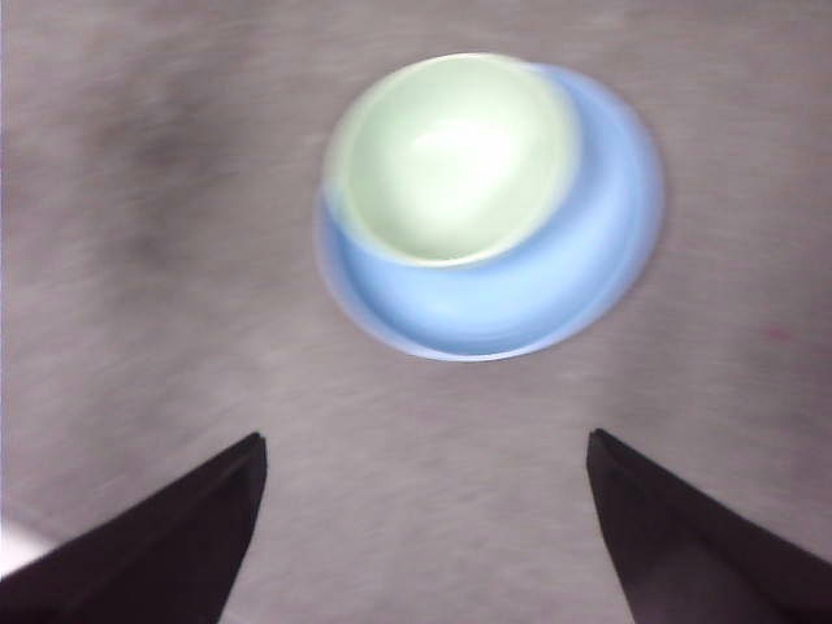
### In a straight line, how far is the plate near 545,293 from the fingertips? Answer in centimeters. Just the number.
25.0

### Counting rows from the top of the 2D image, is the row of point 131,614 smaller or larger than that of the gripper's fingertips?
larger

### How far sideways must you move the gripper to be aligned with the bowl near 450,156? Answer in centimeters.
1.6 right

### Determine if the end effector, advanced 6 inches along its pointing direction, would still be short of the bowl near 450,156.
yes

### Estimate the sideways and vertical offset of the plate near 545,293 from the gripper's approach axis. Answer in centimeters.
7.3 right, 4.8 down

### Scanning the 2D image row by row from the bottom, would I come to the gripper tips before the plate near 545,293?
yes

